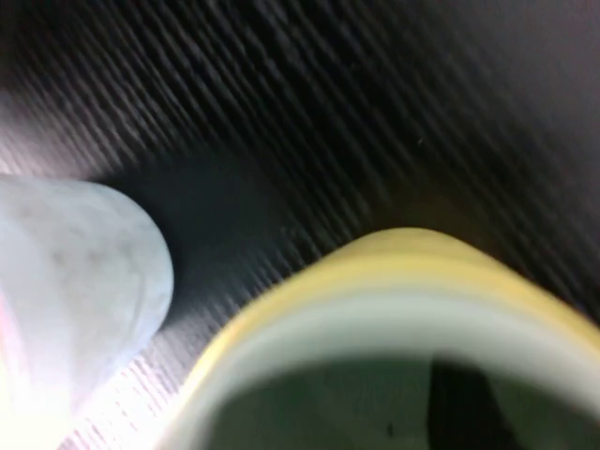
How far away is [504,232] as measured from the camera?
173mm

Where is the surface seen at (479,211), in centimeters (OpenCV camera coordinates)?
(5.7, -0.6, 17.3)

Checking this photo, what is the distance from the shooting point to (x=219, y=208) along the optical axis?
190mm

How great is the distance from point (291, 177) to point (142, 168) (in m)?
0.05

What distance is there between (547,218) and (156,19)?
0.451 feet

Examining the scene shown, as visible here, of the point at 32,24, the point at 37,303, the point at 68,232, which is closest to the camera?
the point at 37,303

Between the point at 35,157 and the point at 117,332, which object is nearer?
the point at 117,332

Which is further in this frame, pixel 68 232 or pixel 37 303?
pixel 68 232

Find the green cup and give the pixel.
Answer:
[356, 322]

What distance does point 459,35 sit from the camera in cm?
16.8

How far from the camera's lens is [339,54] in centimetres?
17.5

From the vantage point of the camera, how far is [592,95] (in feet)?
0.54

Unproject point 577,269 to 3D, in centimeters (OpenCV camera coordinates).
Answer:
(8.5, 1.1, 17.0)

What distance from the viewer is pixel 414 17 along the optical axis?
17.0 centimetres

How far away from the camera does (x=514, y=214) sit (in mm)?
172

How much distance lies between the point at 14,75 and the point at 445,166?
149mm

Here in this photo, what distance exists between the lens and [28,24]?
0.636 feet

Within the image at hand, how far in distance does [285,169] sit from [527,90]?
76 millimetres
